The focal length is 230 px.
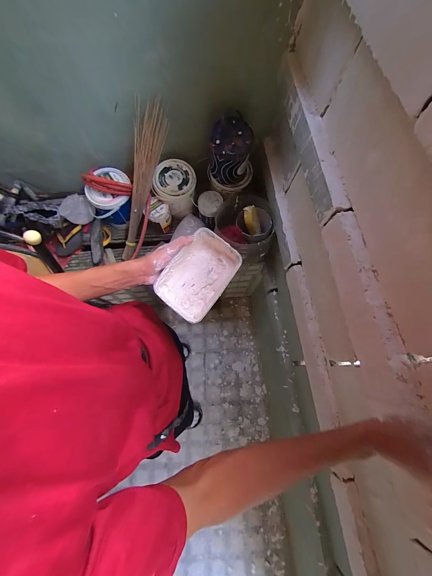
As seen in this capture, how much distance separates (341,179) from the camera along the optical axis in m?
0.552

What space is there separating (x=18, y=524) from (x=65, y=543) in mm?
47

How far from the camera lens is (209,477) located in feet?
1.065

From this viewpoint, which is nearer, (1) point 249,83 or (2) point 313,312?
(2) point 313,312

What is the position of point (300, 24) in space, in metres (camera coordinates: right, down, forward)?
(0.229, -0.715, 0.629)

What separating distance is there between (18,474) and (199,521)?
24.8 centimetres

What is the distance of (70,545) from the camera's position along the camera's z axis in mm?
178

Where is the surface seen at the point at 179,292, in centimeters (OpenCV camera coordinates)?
(-7.6, 0.8, 47.6)

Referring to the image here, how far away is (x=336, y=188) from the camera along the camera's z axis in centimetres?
53.7

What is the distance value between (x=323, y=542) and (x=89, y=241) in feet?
4.745

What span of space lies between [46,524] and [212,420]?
1.290m

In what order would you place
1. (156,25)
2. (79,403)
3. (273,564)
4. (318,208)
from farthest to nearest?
(273,564), (156,25), (318,208), (79,403)

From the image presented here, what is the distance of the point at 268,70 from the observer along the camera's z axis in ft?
2.478

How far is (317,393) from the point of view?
2.203ft

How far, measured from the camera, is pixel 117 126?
83.2 centimetres

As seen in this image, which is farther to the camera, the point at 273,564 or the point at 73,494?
the point at 273,564

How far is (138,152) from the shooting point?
826 mm

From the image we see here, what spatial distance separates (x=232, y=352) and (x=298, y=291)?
0.791 m

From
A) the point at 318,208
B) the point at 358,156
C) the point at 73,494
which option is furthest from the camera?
the point at 318,208

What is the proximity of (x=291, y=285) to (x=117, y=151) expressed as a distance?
836 millimetres

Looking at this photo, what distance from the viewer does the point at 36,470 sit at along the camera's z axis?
0.562 ft

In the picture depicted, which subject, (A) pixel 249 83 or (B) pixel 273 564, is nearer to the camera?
(A) pixel 249 83

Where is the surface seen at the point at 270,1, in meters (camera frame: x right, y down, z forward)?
(0.141, -0.744, 0.601)
